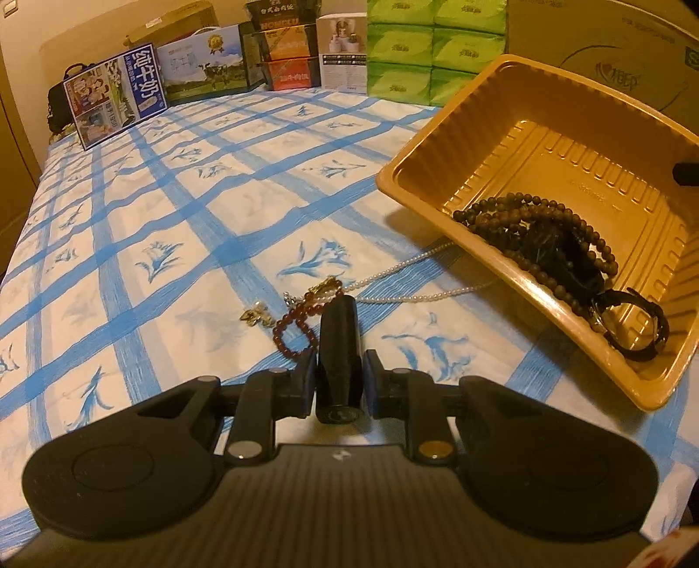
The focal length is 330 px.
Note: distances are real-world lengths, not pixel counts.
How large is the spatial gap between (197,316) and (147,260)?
0.105 metres

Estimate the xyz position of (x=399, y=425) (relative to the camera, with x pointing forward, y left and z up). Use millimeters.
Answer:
(161, -31, -81)

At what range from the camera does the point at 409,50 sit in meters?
0.493

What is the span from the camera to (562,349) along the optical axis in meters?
0.181

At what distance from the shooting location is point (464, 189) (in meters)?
0.286

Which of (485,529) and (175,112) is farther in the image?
(175,112)

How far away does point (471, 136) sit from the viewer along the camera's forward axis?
10.76 inches

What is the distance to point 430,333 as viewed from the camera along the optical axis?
20.2cm

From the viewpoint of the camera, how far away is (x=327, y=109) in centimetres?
55.0

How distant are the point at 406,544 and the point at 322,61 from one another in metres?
0.785

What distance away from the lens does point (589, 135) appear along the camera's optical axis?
219 mm

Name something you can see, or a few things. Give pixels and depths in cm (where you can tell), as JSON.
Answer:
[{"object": "gold plastic tray", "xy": [502, 109], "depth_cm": 27.1}, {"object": "black watch", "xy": [641, 323]}, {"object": "black cylinder", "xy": [339, 349], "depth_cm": 14.8}, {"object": "pearl necklace", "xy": [409, 299]}, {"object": "red bead bracelet", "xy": [291, 324]}]

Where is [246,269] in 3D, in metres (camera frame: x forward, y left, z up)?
(0.256, 0.077, 0.006)

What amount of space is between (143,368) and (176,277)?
0.089 meters

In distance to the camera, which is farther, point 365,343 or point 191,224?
point 191,224

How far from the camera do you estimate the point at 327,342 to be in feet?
0.505

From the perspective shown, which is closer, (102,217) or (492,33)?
(102,217)

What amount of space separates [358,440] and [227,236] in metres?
0.215
